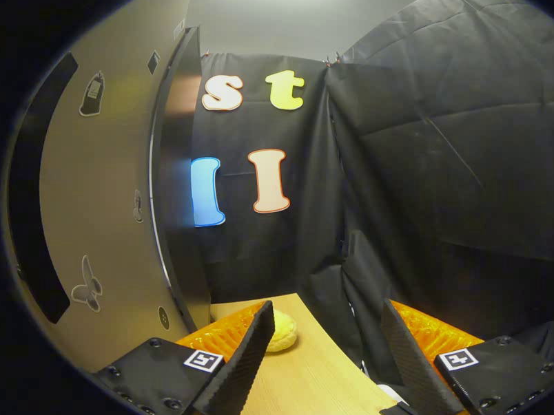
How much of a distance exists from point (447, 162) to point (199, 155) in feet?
2.77

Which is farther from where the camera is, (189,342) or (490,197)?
(490,197)

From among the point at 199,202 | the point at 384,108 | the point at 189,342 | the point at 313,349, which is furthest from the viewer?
the point at 199,202

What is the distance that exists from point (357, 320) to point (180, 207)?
34.77 inches

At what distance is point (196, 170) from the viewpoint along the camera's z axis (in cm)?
79.7

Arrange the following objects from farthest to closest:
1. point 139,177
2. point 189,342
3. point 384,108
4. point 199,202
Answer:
point 199,202 → point 384,108 → point 139,177 → point 189,342

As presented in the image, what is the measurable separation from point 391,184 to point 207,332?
68.2 cm

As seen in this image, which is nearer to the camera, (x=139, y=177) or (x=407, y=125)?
(x=139, y=177)

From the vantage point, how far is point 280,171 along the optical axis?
949 mm

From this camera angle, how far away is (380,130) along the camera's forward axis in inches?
24.71

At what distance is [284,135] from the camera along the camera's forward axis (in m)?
0.95

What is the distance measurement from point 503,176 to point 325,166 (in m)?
0.76

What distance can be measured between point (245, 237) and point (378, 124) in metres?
0.70

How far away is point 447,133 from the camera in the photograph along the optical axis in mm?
382

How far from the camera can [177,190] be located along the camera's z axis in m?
0.44

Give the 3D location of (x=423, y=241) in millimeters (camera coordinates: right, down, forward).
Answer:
(410, 113, 522)

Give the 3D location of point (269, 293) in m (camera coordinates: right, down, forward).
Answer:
(-0.048, 0.434, 0.929)

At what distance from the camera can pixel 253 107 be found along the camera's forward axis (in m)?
0.91

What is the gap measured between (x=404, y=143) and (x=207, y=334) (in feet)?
2.16

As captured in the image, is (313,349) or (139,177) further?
(313,349)

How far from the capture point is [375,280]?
2.539ft

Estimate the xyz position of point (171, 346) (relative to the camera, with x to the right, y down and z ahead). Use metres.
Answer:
(-0.054, 0.070, 0.074)

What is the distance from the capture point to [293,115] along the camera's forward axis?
960 mm
